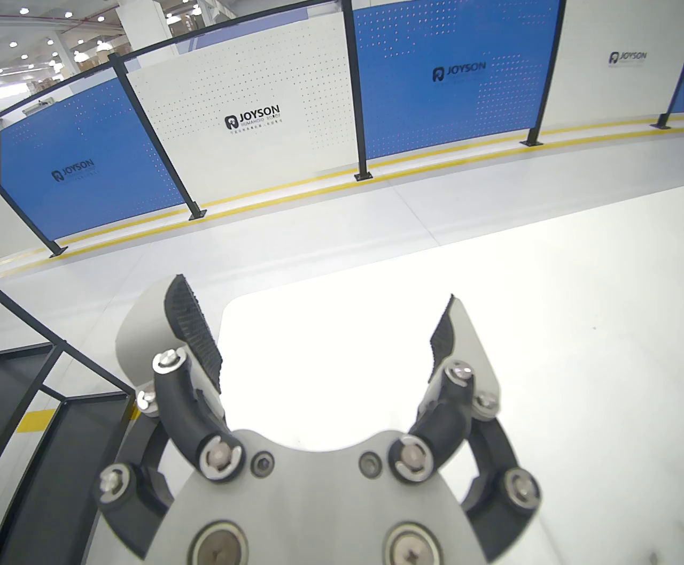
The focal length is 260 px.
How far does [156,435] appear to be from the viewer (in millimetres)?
81

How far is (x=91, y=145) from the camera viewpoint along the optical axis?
162.7cm

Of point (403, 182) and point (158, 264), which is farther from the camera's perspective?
point (403, 182)

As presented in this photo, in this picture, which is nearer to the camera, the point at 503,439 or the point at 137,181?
the point at 503,439

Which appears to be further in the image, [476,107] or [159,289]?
[476,107]

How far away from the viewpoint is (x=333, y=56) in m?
1.51

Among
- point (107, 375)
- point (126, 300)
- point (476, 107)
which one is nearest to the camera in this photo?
point (107, 375)

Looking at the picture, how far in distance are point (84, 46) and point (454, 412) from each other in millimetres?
3030

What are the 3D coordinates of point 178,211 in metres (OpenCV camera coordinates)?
(-1.191, -0.603, 2.059)

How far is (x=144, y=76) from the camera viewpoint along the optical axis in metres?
1.44

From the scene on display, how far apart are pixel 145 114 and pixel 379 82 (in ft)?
5.07

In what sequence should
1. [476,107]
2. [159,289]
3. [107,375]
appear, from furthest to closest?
1. [476,107]
2. [107,375]
3. [159,289]

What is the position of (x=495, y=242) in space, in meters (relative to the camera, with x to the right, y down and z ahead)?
(0.281, -0.070, 0.408)

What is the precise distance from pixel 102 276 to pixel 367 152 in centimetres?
215.1

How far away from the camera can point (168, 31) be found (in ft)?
4.87

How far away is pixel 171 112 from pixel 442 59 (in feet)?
5.89

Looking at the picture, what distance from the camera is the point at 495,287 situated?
0.34 meters

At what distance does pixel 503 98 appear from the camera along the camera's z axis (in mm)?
1744

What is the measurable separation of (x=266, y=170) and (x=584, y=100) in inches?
100.88

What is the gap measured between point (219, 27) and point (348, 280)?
185.8 cm

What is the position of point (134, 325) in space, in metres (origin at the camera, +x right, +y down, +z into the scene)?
(-0.070, 0.015, 0.093)

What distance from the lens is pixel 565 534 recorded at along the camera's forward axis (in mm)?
163

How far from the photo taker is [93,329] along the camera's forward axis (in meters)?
1.40
